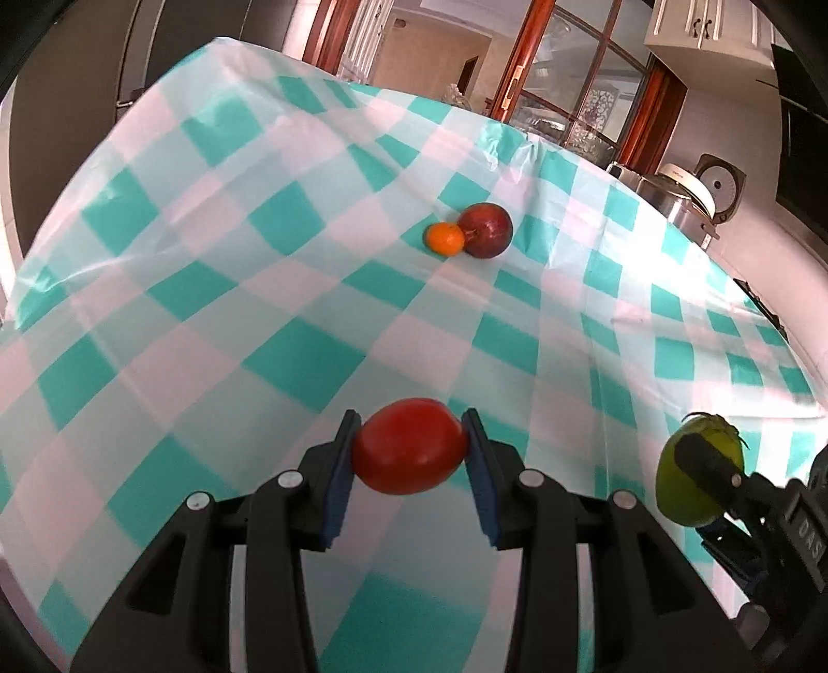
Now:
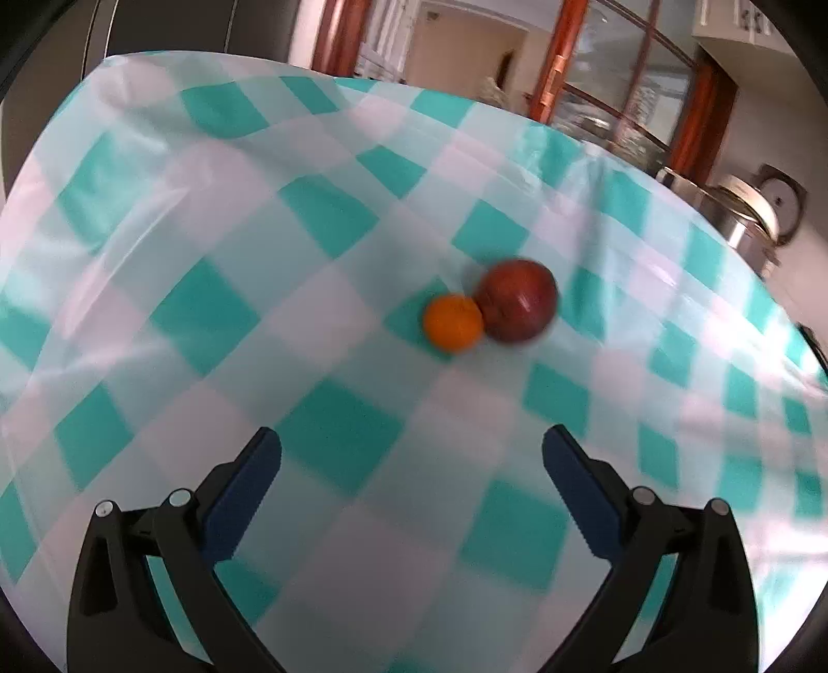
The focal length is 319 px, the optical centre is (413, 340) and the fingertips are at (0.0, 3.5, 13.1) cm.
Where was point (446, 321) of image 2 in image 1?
[441, 237]
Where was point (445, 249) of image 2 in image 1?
[434, 201]
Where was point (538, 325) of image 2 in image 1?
[500, 247]
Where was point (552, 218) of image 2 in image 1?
[506, 184]
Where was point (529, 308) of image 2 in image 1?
[494, 232]
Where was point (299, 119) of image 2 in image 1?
[339, 110]
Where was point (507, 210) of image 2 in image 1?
[475, 179]
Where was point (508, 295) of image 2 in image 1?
[480, 222]
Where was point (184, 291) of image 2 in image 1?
[277, 201]
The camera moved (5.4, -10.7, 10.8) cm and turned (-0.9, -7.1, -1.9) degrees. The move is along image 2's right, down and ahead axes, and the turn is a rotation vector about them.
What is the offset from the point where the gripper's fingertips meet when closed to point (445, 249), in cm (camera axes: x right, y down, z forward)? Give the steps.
In image 1: (434, 201)
Lens distortion: too large to triangulate
Depth ≈ 28.6 cm
Right of the camera ≈ 3.0 cm
Down from the camera ≈ -8.5 cm
Offset = (right, down, depth) - fingertips = (3.0, -8.5, 28.6) - (0.0, 3.5, 13.1) = (3.0, -12.0, 15.5) cm
Between the fingers? no
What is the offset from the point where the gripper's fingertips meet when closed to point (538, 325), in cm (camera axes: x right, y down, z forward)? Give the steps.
In image 1: (500, 247)
Lens distortion: too large to triangulate
Depth ≈ 23.5 cm
Right of the camera ≈ 9.8 cm
Down from the camera ≈ -1.2 cm
Offset = (right, down, depth) - fingertips = (9.8, -1.2, 23.5) - (0.0, 3.5, 13.1) = (9.8, -4.7, 10.4) cm
Between the fingers? no
